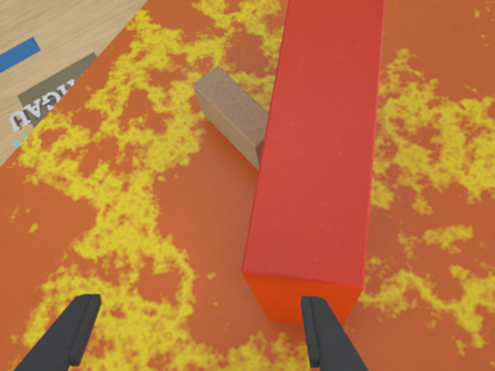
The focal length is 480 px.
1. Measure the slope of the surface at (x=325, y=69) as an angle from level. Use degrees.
0
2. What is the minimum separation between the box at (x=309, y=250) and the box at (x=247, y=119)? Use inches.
0.2
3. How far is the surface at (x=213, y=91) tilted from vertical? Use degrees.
90
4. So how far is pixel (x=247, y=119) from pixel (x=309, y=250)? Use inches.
5.5
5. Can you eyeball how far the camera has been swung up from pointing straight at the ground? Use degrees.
24
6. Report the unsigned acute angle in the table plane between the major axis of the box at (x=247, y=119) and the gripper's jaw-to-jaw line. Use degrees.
50
